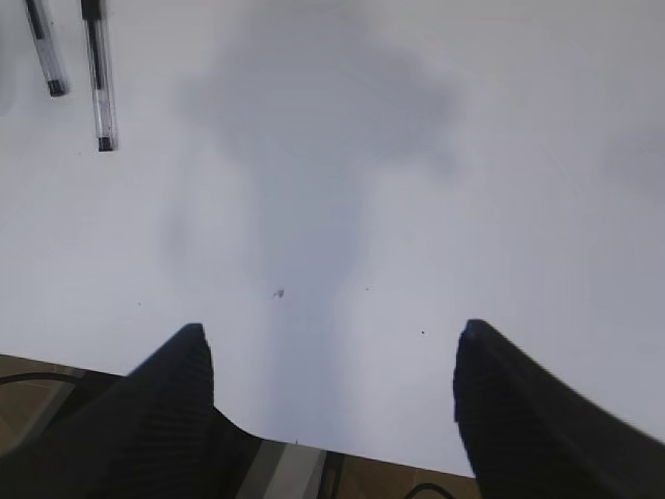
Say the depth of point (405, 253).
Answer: Estimated at 31.9 centimetres.
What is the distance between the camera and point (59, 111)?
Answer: 33.2 centimetres or so.
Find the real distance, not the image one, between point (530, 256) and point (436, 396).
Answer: Around 10.6 centimetres, point to point.
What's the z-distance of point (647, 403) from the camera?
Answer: It's 31.3 centimetres away.
